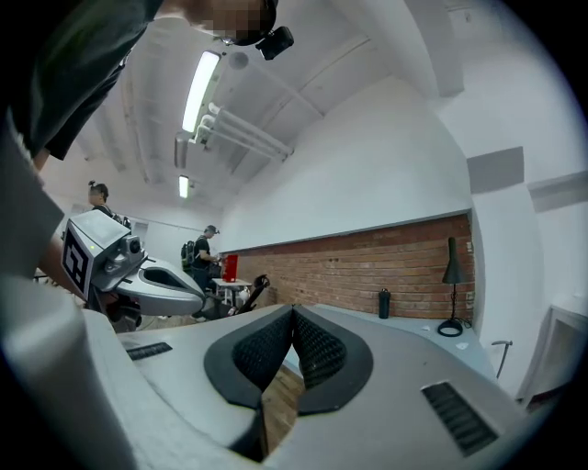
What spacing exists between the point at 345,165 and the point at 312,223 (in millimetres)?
646

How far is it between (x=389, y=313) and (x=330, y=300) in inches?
21.15

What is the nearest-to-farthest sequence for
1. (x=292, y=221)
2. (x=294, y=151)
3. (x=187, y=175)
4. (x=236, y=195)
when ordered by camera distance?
(x=292, y=221), (x=294, y=151), (x=187, y=175), (x=236, y=195)

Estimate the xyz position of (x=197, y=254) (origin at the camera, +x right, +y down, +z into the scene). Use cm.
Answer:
(-165.5, 32.4, 209.0)

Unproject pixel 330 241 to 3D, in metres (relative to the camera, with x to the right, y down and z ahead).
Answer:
(0.363, 0.060, 1.349)

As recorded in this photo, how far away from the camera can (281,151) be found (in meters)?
1.950

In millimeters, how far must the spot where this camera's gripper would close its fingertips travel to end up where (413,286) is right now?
1091

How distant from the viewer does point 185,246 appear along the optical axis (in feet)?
6.772

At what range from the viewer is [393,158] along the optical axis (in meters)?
0.839

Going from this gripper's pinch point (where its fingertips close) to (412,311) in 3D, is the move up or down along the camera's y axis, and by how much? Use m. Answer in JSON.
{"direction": "down", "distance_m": 0.470}

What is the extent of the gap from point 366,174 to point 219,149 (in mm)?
2529

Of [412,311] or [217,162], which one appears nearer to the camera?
[412,311]

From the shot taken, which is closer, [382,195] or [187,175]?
[382,195]

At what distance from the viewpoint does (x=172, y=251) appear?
3531 mm

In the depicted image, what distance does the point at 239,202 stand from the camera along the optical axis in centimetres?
342.8

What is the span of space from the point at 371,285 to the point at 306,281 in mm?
709

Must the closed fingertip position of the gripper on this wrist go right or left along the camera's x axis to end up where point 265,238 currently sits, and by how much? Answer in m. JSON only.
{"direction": "left", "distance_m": 0.427}

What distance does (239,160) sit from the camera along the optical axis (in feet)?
8.267

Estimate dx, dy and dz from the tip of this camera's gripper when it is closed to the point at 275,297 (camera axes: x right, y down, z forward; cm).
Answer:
(-25.6, 83.0, 175.9)

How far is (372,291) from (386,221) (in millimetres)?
547

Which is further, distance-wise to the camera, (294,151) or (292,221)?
(294,151)

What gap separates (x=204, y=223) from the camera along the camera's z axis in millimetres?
4269

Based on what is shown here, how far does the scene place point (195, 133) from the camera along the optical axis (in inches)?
59.29

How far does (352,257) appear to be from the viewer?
114.9 cm

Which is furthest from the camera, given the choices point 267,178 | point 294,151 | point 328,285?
point 267,178

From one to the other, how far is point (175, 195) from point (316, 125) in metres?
4.712

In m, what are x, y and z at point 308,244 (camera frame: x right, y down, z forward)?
(0.165, 0.101, 1.570)
